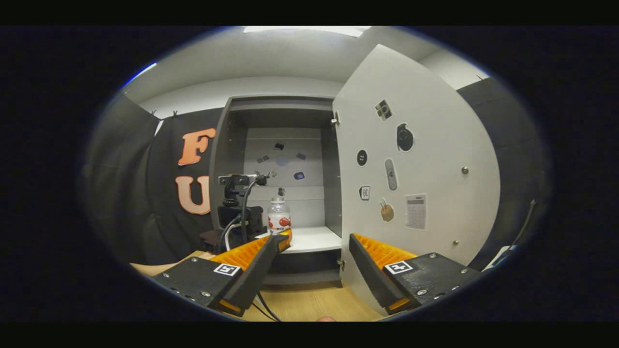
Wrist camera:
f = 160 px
- farther from camera: the spot at pixel (321, 111) than the spot at pixel (295, 224)?
- No.
- Measure the spot at pixel (289, 195) to the spot at pixel (401, 96), straight line. I need it in metres.
- 0.61 m.
- Range to the spot at pixel (403, 135), in metres?
- 0.19 m.
- How far does the camera sit from the spot at pixel (216, 266), in metres?
- 0.07 m.
- Need the farther of the spot at pixel (222, 96) and the spot at pixel (401, 96) from the camera.
- The spot at pixel (222, 96).
